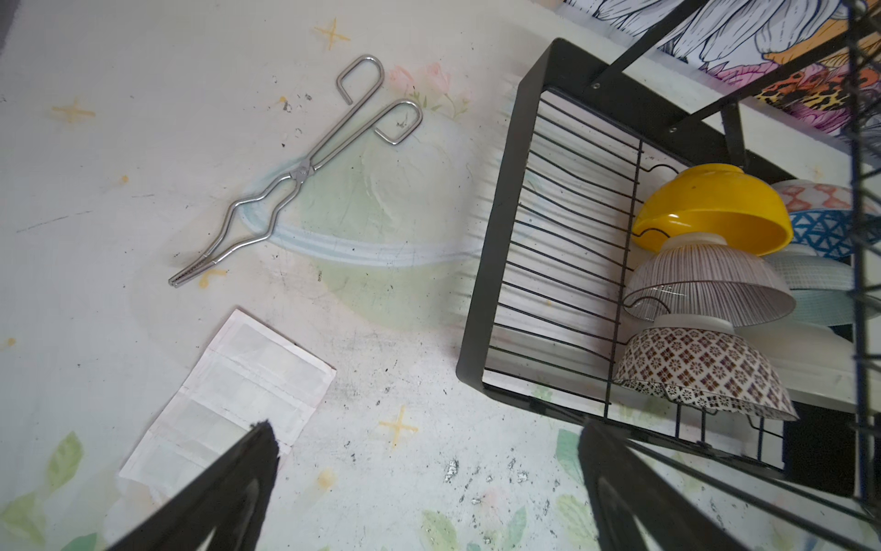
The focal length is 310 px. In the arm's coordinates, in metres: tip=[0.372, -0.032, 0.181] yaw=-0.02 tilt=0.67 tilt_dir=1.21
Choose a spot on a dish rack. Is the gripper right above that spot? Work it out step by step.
Dish rack: pixel (500, 239)
Going straight down, the gripper lands at: (373, 366)
Offset right in the image ≈ 0.096 m
Offset up in the image ≈ 0.097 m
Image right, in the arm's axes = (cos(yaw), sin(yaw)) = (cos(-0.02), sin(-0.02)) = (1.000, -0.020)
Image up, in the arm's axes = (-sin(yaw), cos(yaw)) = (0.020, 1.000)
Move = offset right × image right + offset up × image up = 0.096 × (1.000, -0.020) + 0.097 × (0.020, 1.000) = (0.098, 0.095) m
New position = tip + move = (0.372, -0.032) + (0.098, 0.095) = (0.470, 0.063) m
Distance to move = √(0.098² + 0.095²) = 0.136 m
Lined up (within 0.02 m)? 0.136 ≥ 0.02, so no
